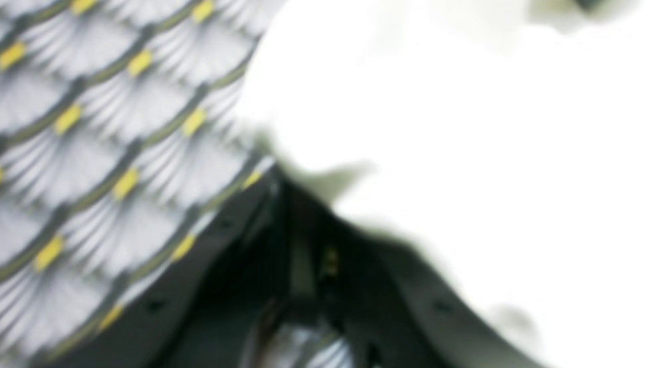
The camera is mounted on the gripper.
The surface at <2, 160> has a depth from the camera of 9.8 centimetres.
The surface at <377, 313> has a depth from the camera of 7.6 centimetres.
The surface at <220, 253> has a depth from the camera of 7.5 centimetres.
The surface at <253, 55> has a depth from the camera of 11.9 centimetres.
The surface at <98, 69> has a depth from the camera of 10.8 centimetres.
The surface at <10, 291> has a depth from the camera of 9.3 centimetres.
